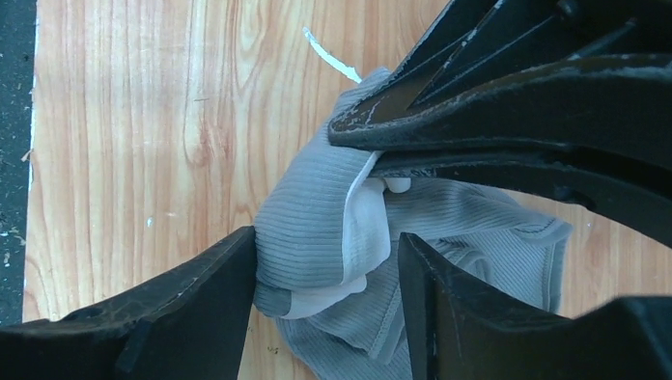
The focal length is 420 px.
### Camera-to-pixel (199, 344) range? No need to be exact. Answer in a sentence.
Its depth is about 9 cm.

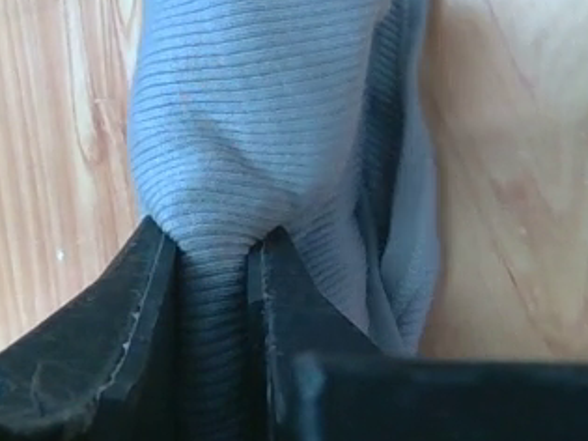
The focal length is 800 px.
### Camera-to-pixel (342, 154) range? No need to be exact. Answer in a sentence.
Its depth is about 13 cm.

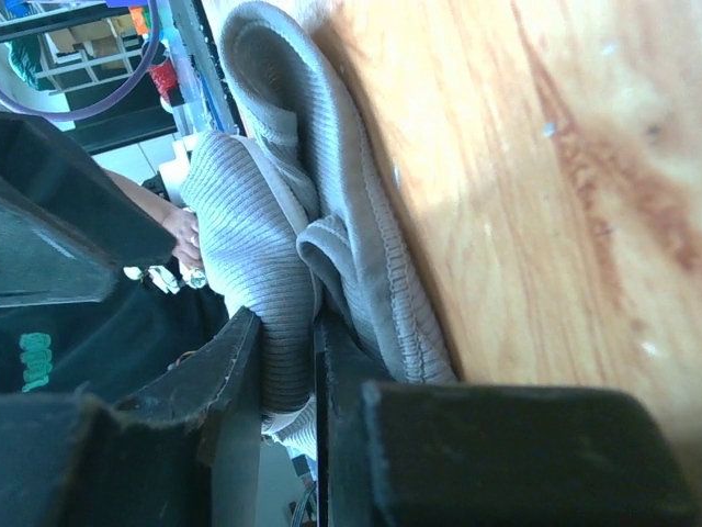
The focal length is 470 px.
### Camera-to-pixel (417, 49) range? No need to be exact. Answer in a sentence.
Its depth is about 6 cm.

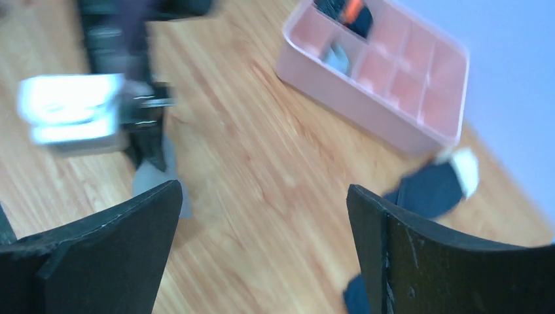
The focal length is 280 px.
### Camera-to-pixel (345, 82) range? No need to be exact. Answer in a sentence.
Its depth is about 40 cm.

